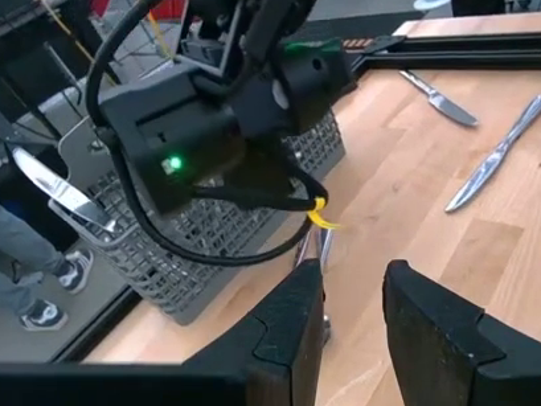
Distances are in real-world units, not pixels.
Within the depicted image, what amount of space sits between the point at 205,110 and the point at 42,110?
2944 mm

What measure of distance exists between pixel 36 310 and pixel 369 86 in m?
1.975

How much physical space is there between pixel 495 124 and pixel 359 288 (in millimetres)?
274

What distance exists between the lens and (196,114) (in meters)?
0.239

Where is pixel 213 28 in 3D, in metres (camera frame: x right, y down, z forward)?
(-0.032, -0.101, 0.254)

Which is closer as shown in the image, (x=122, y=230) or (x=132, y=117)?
(x=132, y=117)

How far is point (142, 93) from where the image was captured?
0.233 meters

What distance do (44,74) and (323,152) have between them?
2.711 meters

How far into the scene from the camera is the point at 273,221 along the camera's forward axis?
503mm

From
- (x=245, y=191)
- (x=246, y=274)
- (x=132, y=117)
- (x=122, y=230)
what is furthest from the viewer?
(x=246, y=274)

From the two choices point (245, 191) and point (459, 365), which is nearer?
point (459, 365)

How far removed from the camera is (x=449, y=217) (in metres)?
0.419

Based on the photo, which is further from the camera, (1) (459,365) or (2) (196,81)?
(2) (196,81)

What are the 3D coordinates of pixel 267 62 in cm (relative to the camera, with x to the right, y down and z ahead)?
(-0.1, -8.0, 24.6)

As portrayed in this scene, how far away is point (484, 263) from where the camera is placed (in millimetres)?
364

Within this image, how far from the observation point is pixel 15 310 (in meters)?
2.018

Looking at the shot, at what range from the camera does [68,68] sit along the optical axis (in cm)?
272.9

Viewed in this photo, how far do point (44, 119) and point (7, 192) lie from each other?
2.600ft

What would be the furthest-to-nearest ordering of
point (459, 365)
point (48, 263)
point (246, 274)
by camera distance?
point (48, 263), point (246, 274), point (459, 365)

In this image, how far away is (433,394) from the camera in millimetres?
71

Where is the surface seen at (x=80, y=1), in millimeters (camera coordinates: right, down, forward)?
(-1051, -1118, 2494)

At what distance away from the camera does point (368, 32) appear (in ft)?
9.618

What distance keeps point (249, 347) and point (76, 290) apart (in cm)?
227.6
